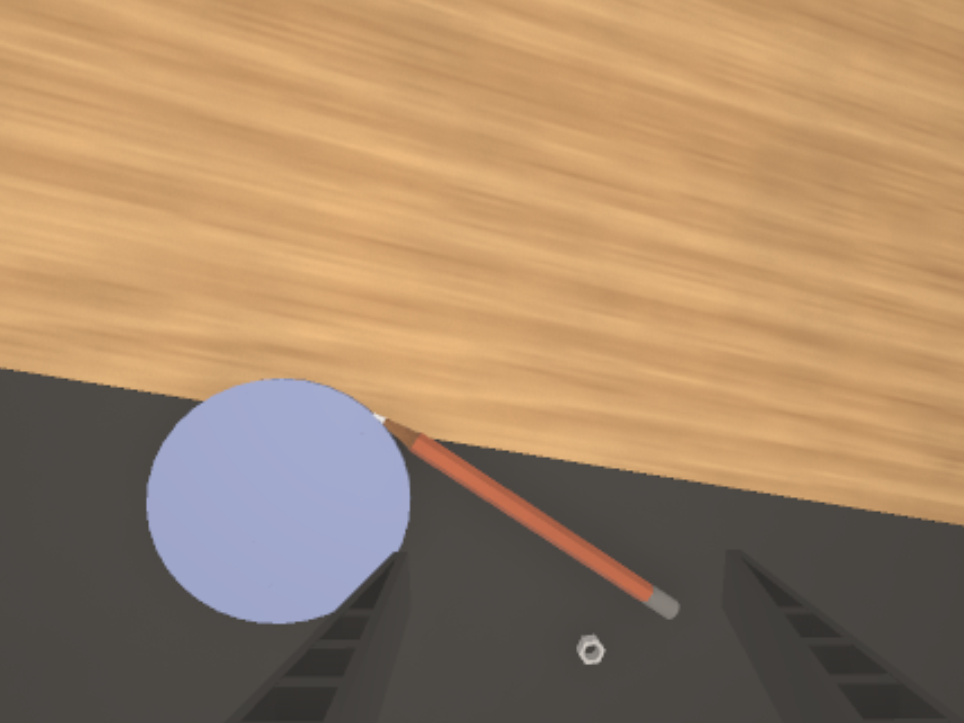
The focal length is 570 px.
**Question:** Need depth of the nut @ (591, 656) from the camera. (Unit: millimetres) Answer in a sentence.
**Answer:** The nut @ (591, 656) has a depth from the camera of 236 millimetres.

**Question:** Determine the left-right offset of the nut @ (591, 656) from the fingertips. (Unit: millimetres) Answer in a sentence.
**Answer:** The horizontal offset in the image from the tool tip to the nut @ (591, 656) is 17 millimetres to the right.

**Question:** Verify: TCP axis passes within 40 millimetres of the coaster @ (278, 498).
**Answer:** No.

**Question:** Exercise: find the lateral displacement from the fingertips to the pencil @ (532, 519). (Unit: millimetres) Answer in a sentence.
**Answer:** The TCP must translate sideways to align with the pencil @ (532, 519), by 7 millimetres to the left.

